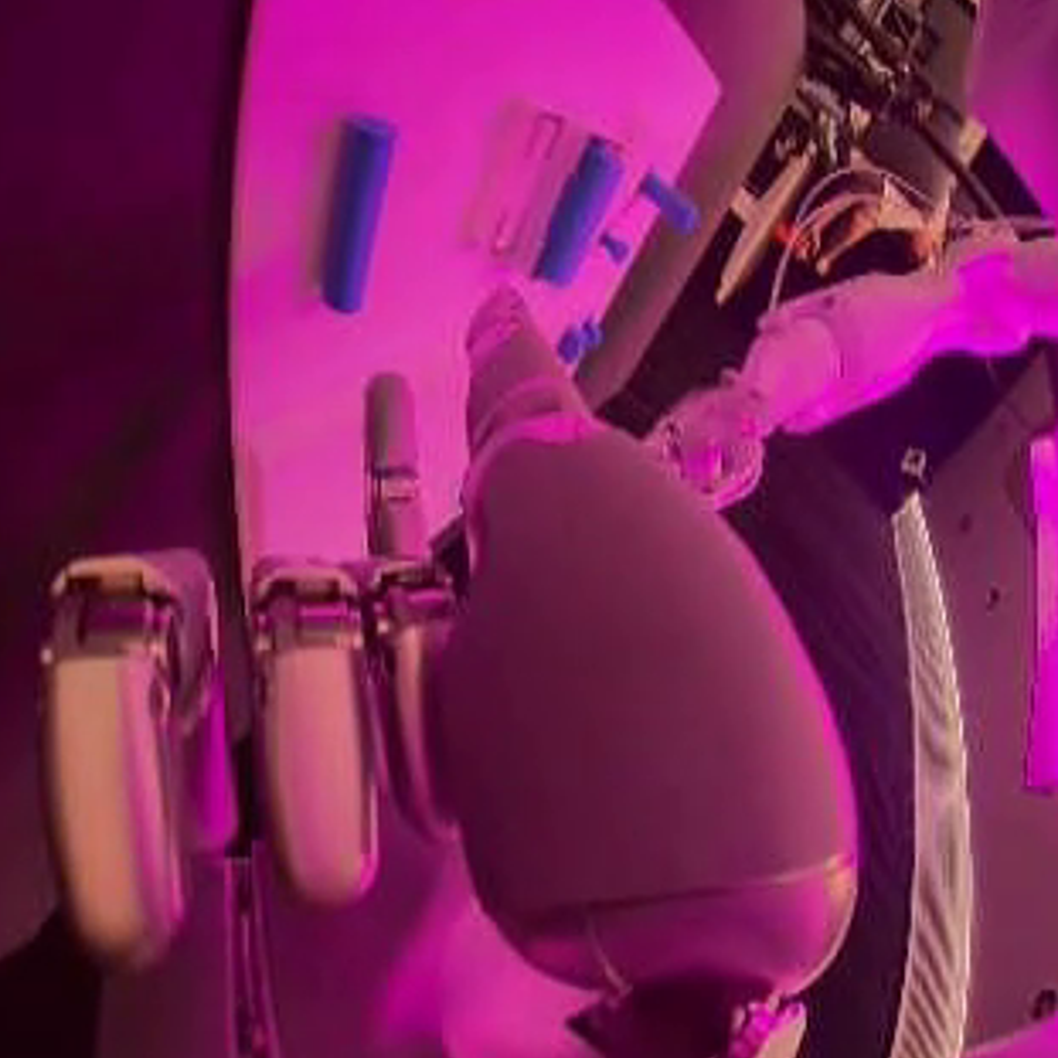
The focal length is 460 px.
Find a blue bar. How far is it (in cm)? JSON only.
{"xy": [358, 209], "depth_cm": 11.7}
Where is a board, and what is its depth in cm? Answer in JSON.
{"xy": [430, 1], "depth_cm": 10.0}
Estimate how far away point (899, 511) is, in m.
2.145
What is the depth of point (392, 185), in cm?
13.9
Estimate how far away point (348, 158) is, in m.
0.109
